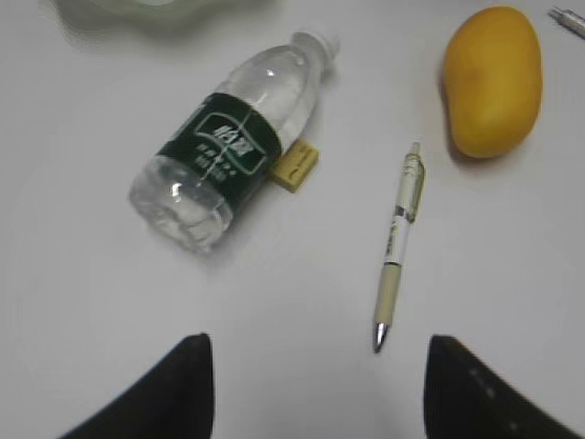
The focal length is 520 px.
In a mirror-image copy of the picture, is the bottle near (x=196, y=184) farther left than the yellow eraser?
no
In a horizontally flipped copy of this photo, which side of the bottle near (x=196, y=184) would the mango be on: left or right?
left
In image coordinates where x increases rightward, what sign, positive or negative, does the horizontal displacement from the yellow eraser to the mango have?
positive
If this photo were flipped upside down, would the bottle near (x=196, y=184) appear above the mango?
yes
